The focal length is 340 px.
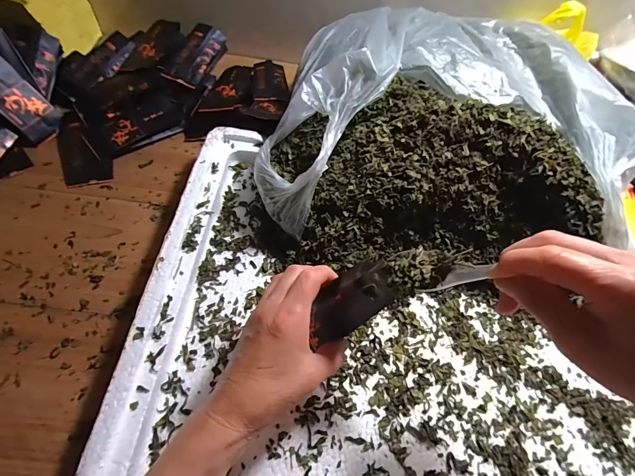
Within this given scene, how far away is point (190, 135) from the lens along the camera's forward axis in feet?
1.70

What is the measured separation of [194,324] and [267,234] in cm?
13.1

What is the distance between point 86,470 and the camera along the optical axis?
0.814 feet

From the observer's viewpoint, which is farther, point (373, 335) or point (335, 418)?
point (373, 335)

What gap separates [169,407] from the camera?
0.30 meters

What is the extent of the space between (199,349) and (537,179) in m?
0.38

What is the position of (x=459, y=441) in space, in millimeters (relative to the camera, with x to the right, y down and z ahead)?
(131, 188, 312)

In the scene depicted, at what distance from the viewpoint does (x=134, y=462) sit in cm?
26.7

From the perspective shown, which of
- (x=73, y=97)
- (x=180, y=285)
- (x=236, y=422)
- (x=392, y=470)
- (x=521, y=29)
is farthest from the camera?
(x=73, y=97)

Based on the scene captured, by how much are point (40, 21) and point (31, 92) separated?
0.12 metres

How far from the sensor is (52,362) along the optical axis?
327 mm

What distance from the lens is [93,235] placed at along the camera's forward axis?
0.41 meters

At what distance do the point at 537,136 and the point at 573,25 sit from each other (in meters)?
0.29

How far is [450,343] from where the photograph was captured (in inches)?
14.25

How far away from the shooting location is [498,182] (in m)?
0.37

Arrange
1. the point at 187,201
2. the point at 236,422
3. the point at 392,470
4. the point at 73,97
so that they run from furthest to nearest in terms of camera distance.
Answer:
1. the point at 73,97
2. the point at 187,201
3. the point at 392,470
4. the point at 236,422

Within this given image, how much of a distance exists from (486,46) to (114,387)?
55.7 cm

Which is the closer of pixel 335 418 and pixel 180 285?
pixel 335 418

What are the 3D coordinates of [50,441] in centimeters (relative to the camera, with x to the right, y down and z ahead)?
(-23.6, 18.0, 29.7)

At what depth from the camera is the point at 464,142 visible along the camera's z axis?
36.4cm

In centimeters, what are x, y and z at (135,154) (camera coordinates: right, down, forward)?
(-26.2, -12.1, 48.3)

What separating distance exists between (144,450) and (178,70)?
1.647ft
